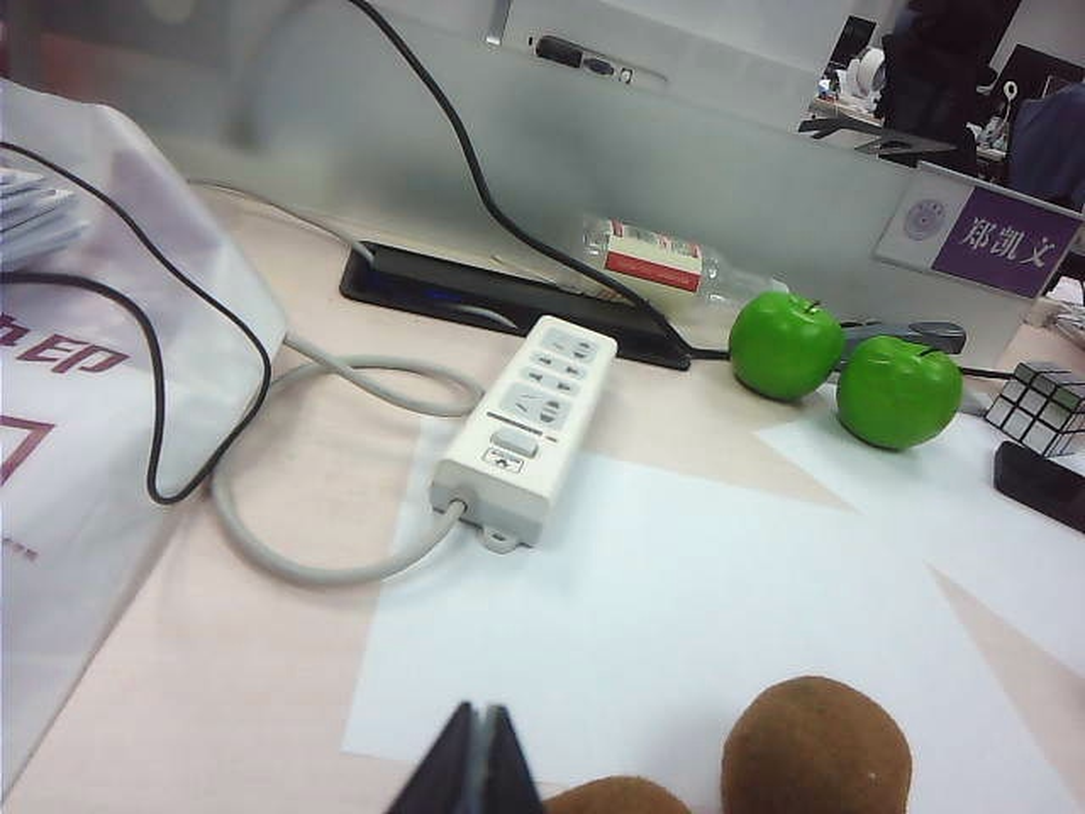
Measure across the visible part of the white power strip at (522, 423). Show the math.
Actual size ≈ 5.5 cm
Opposite edges: (478, 404), (577, 447)
Apparent size = √((577 - 478)² + (447 - 404)²) = 108 px
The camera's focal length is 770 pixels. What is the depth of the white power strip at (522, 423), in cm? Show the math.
Depth = focal length × actual size / apparent size = 770 × 5.5 / 108 = 39.2 cm
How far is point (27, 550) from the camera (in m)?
0.252
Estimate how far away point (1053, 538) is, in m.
0.516
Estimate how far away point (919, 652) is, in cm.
37.6
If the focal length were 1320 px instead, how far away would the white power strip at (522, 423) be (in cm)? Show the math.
Depth = focal length × actual size / apparent size = 1320 × 5.5 / 108 = 67.2 cm
